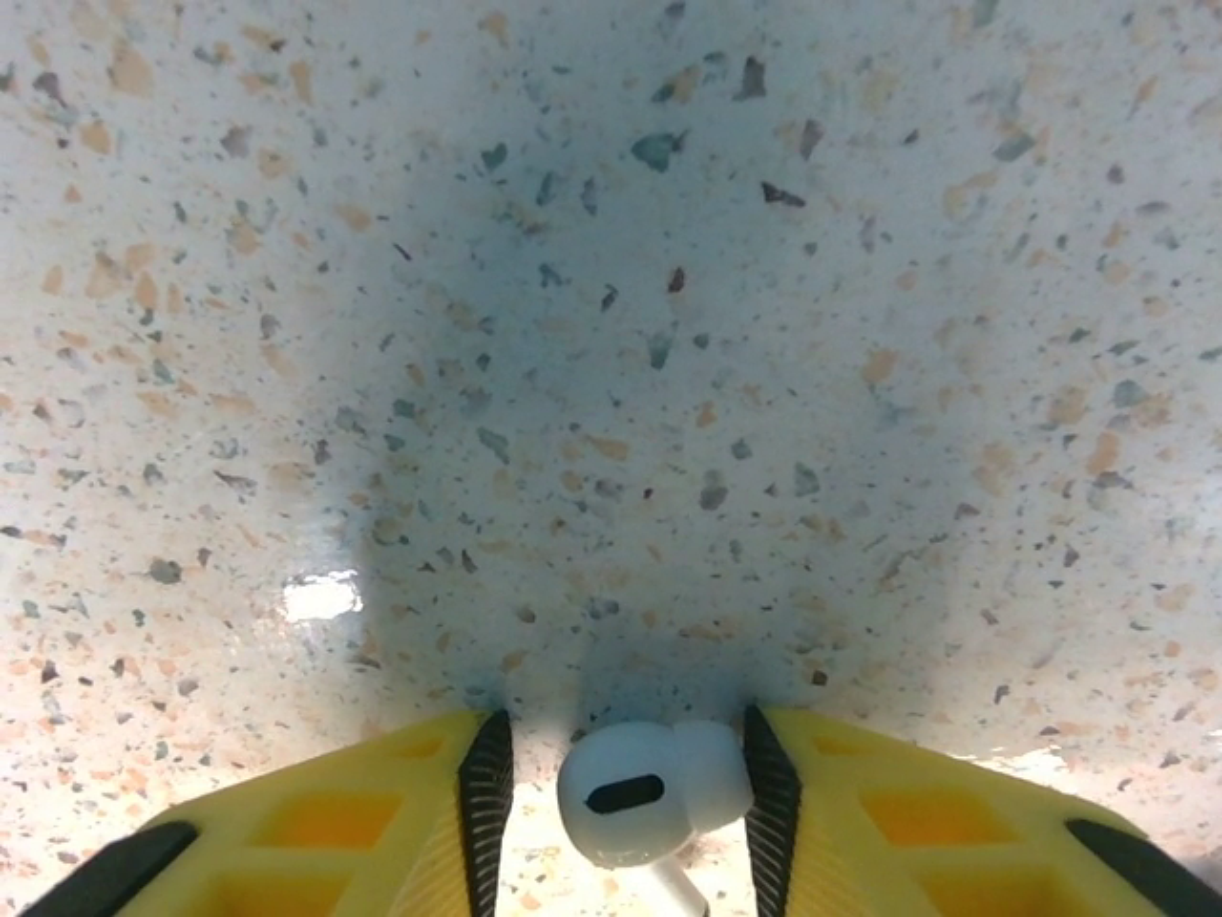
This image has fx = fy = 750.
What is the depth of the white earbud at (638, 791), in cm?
8.8
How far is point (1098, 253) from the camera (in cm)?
6.9
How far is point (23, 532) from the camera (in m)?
0.083
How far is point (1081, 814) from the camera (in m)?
0.063
